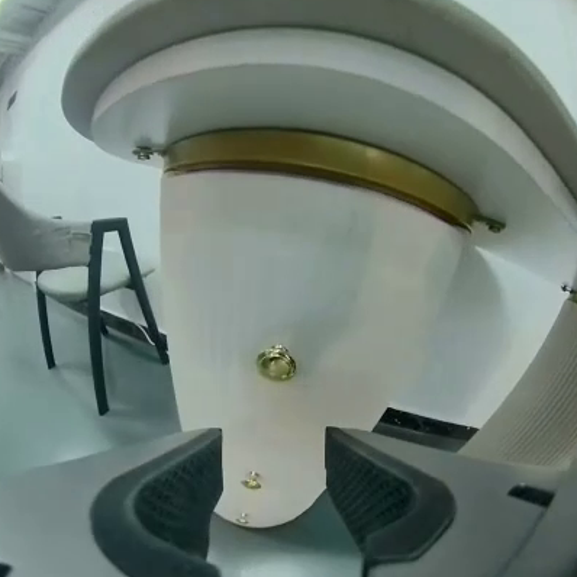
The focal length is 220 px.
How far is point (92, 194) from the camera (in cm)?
79.5
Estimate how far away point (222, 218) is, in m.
0.13
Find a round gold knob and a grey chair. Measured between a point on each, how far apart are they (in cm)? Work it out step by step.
Round gold knob: at (277, 366), depth ≈ 16.2 cm
Grey chair: at (79, 281), depth ≈ 52.3 cm
Gap in the image plane ≈ 61.6 cm
Depth gap = 52.3 − 16.2 = 36.1 cm
Straight-line distance = √(gap in the image plane² + depth gap²) = √(61.6² + 36.1²) = 71.4 cm
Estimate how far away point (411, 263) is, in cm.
12.8
